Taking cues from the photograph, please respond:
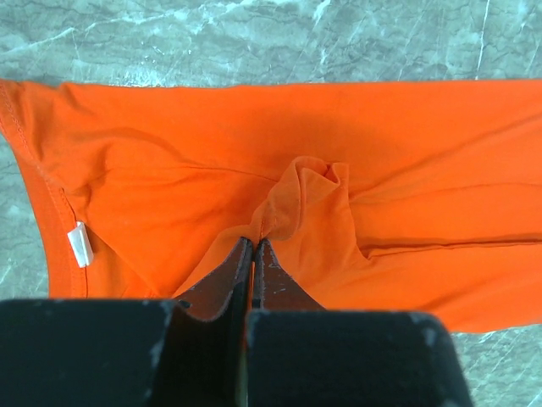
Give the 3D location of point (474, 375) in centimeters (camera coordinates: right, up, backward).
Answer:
(21.3, -17.7, -34.1)

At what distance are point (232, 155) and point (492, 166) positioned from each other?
21.6 cm

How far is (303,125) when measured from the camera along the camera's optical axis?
9.75 inches

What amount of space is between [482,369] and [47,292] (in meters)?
0.418

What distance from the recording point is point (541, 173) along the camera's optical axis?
11.19 inches

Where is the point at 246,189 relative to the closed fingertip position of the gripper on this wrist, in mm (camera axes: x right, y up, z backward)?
(-12, 30, -106)

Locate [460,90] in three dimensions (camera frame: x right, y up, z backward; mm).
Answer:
(152, 92, -262)

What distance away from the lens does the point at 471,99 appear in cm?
26.3

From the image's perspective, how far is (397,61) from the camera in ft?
0.840

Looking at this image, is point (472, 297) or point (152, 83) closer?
point (152, 83)

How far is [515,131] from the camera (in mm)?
269

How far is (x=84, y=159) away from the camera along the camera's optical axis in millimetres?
217

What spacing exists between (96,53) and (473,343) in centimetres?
42.1

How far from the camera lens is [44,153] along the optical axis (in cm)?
20.8

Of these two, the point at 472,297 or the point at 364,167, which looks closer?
the point at 364,167

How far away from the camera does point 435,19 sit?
0.252m

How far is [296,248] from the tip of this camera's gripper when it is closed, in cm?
8.0

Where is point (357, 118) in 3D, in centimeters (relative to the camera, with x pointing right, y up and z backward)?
(6.7, 6.7, -25.2)

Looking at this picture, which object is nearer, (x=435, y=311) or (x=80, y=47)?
(x=80, y=47)

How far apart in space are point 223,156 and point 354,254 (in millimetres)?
126

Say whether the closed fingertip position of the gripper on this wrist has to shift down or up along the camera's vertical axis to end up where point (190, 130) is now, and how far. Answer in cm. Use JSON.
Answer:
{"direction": "up", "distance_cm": 7.2}

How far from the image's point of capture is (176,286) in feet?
0.876

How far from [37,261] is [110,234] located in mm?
65

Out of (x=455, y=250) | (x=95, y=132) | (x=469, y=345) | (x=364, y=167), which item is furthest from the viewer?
(x=469, y=345)

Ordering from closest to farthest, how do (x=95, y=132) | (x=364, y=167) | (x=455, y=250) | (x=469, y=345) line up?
(x=95, y=132) → (x=364, y=167) → (x=455, y=250) → (x=469, y=345)

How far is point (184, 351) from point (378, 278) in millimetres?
265

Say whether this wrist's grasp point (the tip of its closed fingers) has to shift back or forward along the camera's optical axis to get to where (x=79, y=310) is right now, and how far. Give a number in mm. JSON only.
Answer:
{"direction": "back", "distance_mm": 116}
